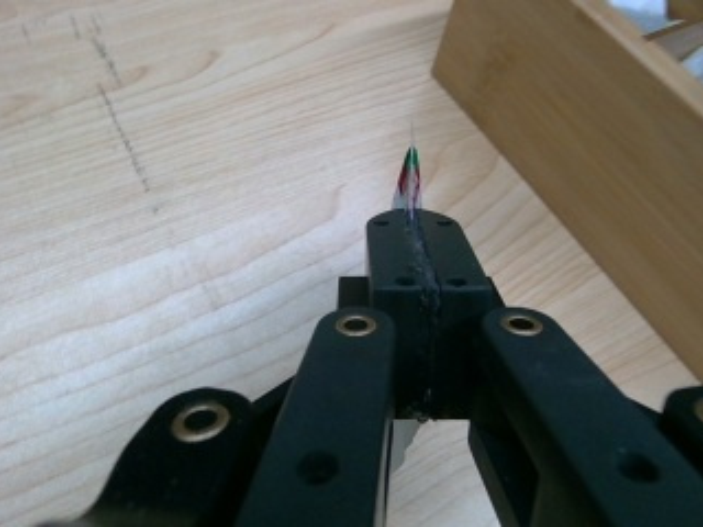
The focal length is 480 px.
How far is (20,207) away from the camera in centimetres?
18.0

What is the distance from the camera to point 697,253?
0.512 feet

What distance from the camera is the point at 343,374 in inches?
2.65

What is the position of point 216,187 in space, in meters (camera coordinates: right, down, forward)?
(-0.054, -0.030, 0.193)

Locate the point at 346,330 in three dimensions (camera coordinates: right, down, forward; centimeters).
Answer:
(-0.1, 1.1, 7.9)

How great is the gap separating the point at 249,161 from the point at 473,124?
10.7 centimetres

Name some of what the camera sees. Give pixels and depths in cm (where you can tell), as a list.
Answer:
- packet (411, 183)
- box wall (622, 141): 16.4 cm

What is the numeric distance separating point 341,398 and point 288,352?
0.105 meters

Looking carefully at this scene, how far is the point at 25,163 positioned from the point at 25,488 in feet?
0.391

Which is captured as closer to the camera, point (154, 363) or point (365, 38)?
point (154, 363)

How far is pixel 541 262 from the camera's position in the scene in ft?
0.634

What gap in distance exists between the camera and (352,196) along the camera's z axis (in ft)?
0.650

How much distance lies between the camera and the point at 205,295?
17.1cm

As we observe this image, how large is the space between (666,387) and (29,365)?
221 mm

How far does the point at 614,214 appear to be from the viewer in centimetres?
17.9

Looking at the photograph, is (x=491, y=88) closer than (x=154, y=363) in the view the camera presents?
No

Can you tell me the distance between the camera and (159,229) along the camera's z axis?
0.181m

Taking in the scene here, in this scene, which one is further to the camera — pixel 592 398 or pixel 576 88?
pixel 576 88
